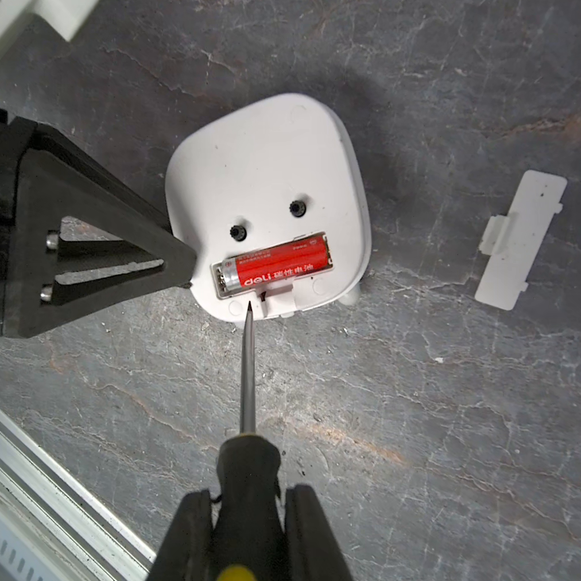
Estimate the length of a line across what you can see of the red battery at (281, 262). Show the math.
Actual size ~ 5.5 cm
Edge pixels: (216, 281), (328, 250)
Size in the image = sqrt((328 - 216)**2 + (281 - 250)**2) = 116 px
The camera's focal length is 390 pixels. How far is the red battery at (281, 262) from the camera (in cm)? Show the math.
Depth = focal length * actual size / size in the image = 390 * 5.5 / 116 = 18.5 cm
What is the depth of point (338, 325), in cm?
21.0
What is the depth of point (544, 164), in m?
0.171
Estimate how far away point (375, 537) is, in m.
0.224
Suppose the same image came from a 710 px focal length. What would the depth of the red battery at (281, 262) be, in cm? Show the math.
Depth = focal length * actual size / size in the image = 710 * 5.5 / 116 = 33.7 cm
